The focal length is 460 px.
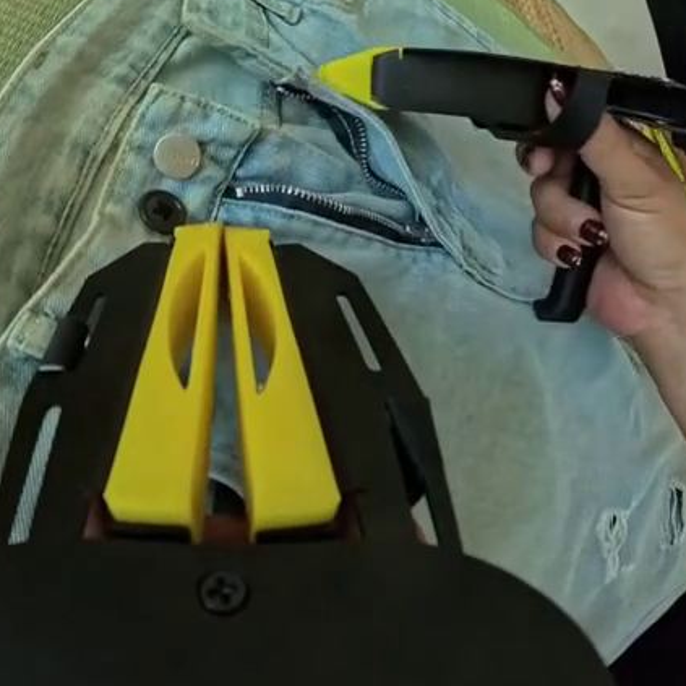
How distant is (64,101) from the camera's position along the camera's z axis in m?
0.16

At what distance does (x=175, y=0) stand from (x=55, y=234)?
161 millimetres

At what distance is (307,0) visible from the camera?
23.4 cm

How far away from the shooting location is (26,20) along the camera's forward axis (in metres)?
0.15

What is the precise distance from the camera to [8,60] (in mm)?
143

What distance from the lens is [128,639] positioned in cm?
4.6

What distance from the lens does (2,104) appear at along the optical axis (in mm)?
138

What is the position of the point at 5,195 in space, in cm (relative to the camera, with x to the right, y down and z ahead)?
(-13.0, -5.4, 13.9)

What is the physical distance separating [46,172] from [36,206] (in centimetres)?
1.6

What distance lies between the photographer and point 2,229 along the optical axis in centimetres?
13.7

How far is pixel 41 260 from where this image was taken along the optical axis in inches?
5.82

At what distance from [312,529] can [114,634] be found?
33 mm

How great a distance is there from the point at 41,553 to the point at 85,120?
0.614 ft

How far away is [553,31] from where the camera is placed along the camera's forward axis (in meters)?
0.66

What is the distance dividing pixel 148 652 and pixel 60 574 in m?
0.01

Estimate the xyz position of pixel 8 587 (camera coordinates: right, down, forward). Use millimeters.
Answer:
(-40, 35, 45)

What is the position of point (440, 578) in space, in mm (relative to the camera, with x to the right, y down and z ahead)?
(14, 32, 60)
